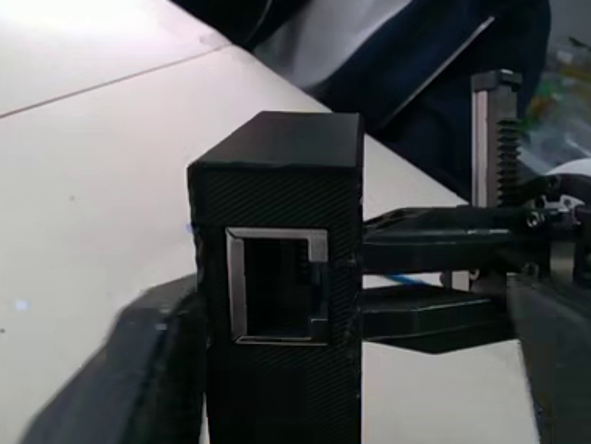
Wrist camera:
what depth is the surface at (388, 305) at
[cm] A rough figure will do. 14
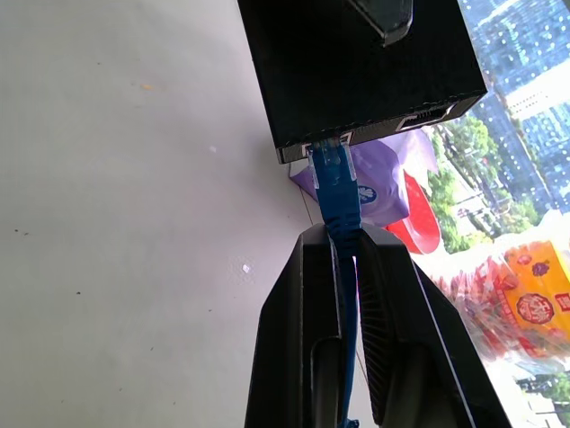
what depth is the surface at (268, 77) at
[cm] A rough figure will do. 9
